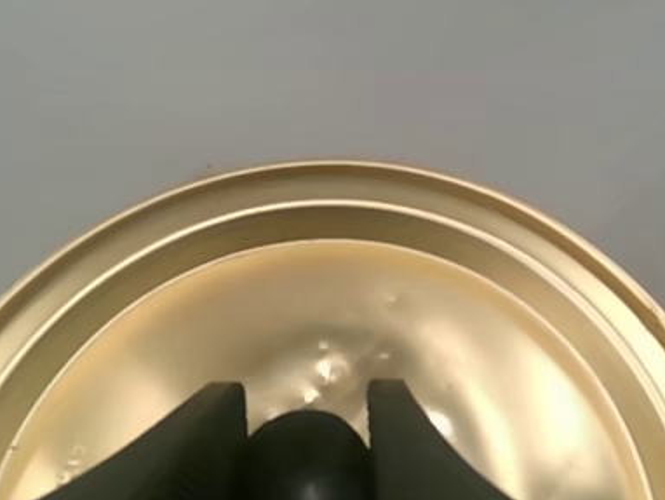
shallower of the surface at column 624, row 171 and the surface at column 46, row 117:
surface at column 46, row 117
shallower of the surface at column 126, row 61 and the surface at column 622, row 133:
surface at column 126, row 61
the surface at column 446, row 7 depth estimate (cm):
32.4
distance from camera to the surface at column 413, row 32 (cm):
32.8
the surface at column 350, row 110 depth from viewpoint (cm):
34.3
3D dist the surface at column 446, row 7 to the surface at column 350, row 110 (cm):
6.8
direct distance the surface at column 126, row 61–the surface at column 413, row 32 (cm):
13.4
